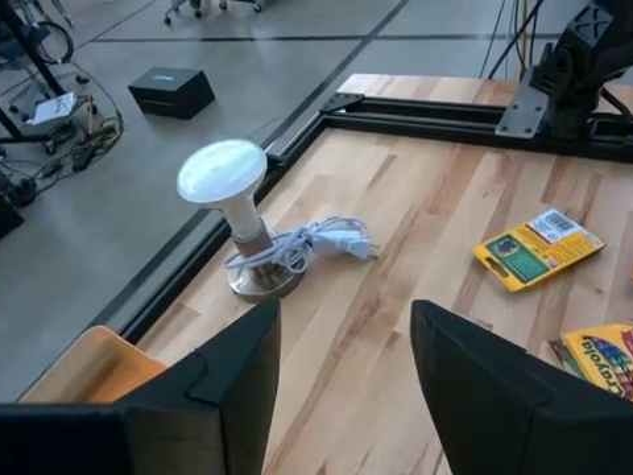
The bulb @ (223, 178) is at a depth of 415 millimeters.
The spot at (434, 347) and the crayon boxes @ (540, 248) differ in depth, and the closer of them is the spot at (434, 347).
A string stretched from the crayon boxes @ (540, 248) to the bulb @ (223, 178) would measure 339 millimeters.
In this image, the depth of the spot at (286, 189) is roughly 650 millimeters.
